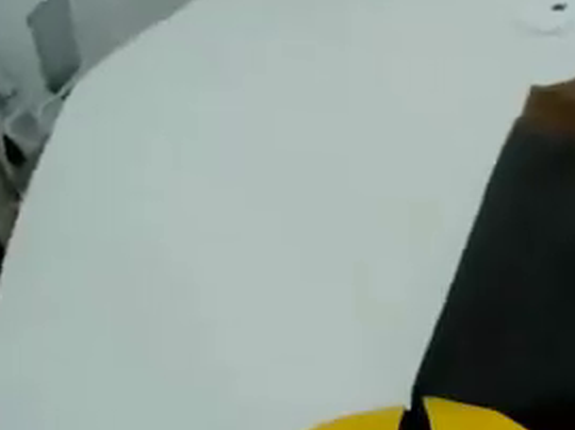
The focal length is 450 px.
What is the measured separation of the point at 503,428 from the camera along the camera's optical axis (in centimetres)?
8.2

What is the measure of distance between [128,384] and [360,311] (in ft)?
0.388

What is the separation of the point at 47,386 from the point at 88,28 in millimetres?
2283

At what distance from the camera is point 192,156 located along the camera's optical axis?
12.00 inches

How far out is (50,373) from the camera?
23.1cm

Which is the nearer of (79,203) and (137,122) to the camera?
(79,203)

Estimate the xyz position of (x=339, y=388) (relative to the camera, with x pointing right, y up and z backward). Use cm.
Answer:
(1.6, -5.9, -14.6)

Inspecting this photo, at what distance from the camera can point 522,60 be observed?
0.696ft

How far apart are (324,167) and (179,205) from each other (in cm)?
9.7

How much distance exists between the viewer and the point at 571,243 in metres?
0.123

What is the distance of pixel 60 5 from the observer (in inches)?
58.32

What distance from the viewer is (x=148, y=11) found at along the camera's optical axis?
211.9 centimetres

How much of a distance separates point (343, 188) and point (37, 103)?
2.142 meters

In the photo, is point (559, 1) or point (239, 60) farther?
point (239, 60)

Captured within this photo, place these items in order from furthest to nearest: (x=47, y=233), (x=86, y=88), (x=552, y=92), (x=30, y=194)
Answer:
(x=86, y=88) > (x=30, y=194) > (x=47, y=233) > (x=552, y=92)

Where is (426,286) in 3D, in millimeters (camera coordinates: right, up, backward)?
(49, -26, -155)

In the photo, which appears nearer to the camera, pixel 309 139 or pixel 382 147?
pixel 382 147

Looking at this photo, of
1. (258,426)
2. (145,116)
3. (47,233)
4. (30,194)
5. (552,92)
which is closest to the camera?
(258,426)

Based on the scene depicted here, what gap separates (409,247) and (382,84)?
0.412ft

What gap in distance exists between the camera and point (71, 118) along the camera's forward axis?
57.7cm

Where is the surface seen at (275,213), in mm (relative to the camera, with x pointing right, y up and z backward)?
(-6, 1, -222)

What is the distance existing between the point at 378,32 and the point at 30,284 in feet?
1.075

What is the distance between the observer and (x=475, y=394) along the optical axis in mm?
110
